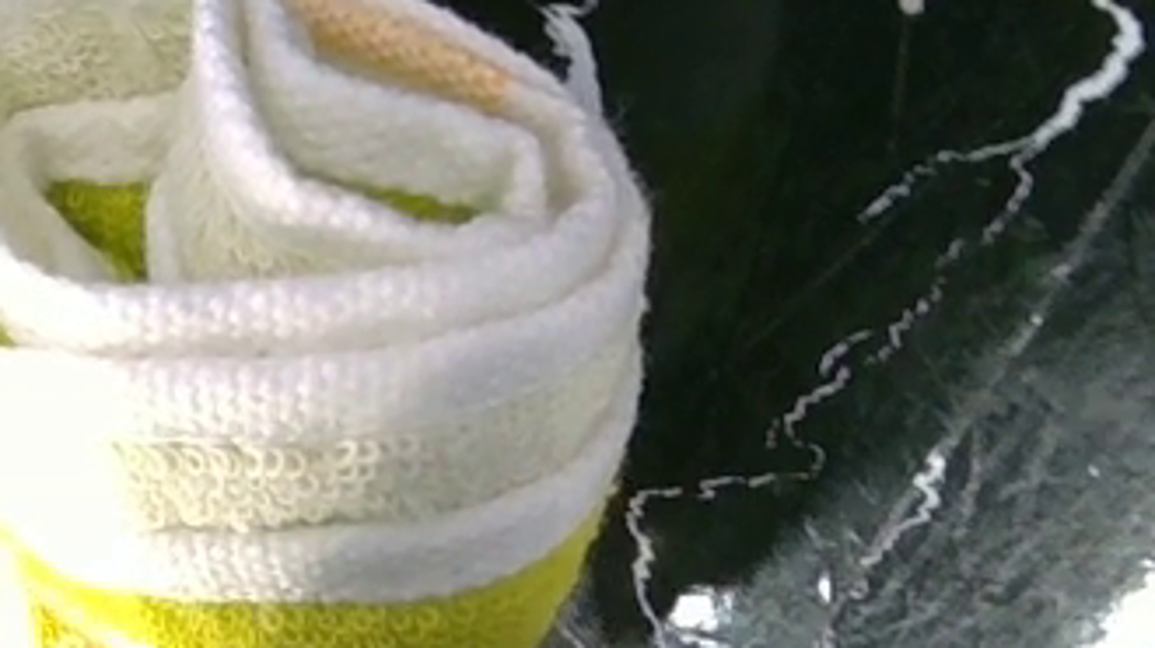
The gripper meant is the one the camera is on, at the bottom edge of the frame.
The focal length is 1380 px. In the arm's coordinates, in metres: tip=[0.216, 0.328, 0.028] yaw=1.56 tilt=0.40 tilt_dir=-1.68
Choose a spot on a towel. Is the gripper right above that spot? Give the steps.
Towel: pixel (8, 236)
Going straight down, the gripper lands at: (459, 506)
Gap right in the image ≈ -0.019 m
Gap up in the image ≈ 0.065 m
Image right, in the arm's axes = (cos(yaw), sin(yaw)) = (cos(1.56), sin(1.56)) = (0.011, 1.000)
Image up, in the arm's axes = (-sin(yaw), cos(yaw)) = (-1.000, 0.011)
Move = gap right × image right + gap up × image up = -0.019 × (0.011, 1.000) + 0.065 × (-1.000, 0.011) = (-0.065, -0.018) m
Target = tip + move = (0.216, 0.328) + (-0.065, -0.018) = (0.151, 0.310) m
Distance to move = √((-0.065)² + (-0.018)²) = 0.067 m
Lined up (within 0.02 m)? 0.067 ≥ 0.02, so no
